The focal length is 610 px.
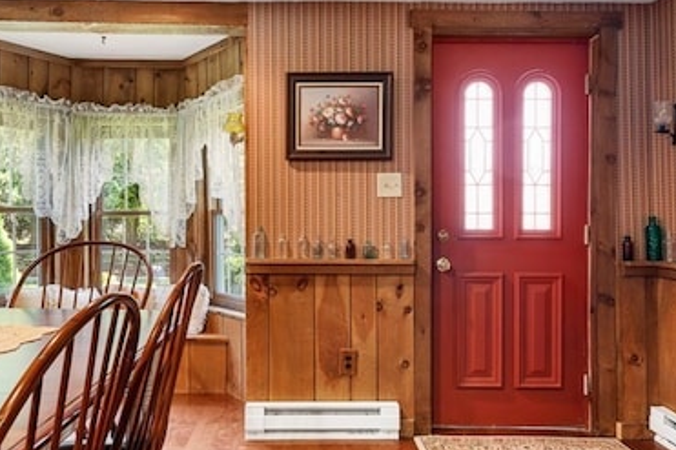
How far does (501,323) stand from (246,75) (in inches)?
72.4

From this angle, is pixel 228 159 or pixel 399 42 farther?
pixel 228 159

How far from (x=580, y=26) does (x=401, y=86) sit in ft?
3.13

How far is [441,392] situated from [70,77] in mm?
3148

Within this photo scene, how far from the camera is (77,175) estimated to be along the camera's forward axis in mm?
4036

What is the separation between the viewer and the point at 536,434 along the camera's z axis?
125 inches

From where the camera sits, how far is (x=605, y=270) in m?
3.20

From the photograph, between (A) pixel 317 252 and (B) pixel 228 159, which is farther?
(B) pixel 228 159

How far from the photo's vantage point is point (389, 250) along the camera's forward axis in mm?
3148

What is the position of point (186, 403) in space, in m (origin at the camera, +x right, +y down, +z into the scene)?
(-0.89, 1.05, 3.55)

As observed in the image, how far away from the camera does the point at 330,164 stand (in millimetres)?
3134

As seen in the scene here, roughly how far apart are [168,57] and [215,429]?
246 cm

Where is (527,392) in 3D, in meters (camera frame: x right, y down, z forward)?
(0.99, 0.88, 3.25)

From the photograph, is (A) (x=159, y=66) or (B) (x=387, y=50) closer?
(B) (x=387, y=50)

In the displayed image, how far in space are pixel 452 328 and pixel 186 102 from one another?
2263 mm

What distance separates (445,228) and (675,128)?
1.20 m

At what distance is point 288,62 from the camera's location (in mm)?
3122

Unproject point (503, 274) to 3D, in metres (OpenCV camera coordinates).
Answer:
(0.86, 0.26, 3.24)

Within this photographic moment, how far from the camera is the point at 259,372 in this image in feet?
10.1

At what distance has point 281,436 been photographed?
3.02m

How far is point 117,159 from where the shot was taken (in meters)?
4.10
